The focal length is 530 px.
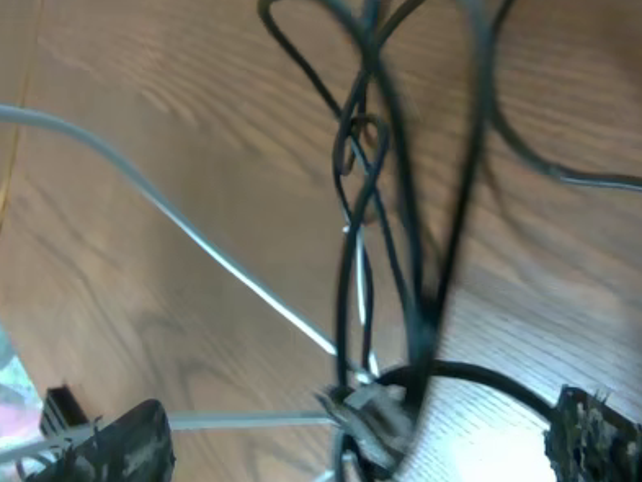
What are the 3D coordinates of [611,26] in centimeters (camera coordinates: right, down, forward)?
(14.2, -10.4, 25.3)

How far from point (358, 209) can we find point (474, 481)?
181 millimetres

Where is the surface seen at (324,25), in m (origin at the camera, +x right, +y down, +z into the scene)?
(0.003, -0.158, 0.394)

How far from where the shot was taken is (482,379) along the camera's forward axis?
0.29 metres

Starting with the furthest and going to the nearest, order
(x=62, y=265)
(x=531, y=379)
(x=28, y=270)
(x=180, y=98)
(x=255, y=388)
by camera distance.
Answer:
(x=28, y=270) > (x=62, y=265) > (x=180, y=98) > (x=255, y=388) > (x=531, y=379)

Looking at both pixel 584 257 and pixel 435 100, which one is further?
pixel 435 100

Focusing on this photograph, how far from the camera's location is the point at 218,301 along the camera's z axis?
46.8 centimetres

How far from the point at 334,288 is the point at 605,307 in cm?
17.8

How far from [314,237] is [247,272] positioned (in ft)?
0.26

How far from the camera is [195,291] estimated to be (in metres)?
0.49

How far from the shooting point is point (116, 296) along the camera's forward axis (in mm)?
605

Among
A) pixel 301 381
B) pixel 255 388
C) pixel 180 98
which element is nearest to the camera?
pixel 301 381

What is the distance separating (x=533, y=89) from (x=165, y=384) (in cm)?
42.3

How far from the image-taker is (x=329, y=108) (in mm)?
385

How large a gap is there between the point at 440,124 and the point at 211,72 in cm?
26.0

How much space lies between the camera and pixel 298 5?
1.363 ft

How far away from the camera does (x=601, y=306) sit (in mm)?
248

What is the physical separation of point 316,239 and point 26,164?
645 millimetres

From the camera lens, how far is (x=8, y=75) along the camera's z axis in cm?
84.0

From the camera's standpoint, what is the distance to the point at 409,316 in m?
0.33

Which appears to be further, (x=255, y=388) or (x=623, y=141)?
(x=255, y=388)

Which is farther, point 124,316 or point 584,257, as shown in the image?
point 124,316

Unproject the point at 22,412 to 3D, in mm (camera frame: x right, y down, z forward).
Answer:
(-602, 348, 1083)
